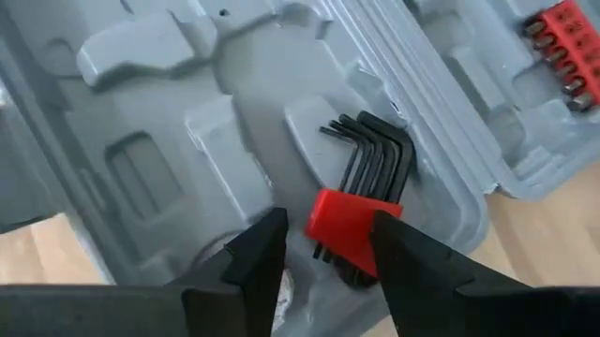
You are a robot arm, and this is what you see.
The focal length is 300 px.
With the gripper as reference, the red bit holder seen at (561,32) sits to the right.
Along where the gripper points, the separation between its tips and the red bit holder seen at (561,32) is 5 cm.
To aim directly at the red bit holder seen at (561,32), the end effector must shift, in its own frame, up.
